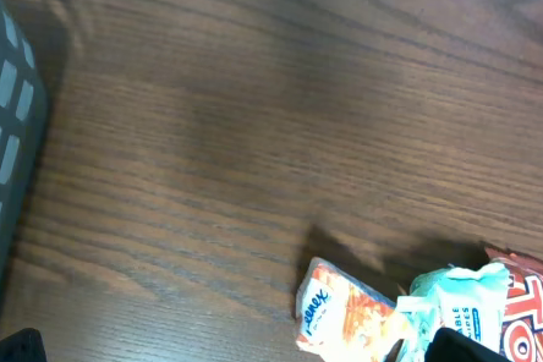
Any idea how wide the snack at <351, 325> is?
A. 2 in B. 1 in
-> A
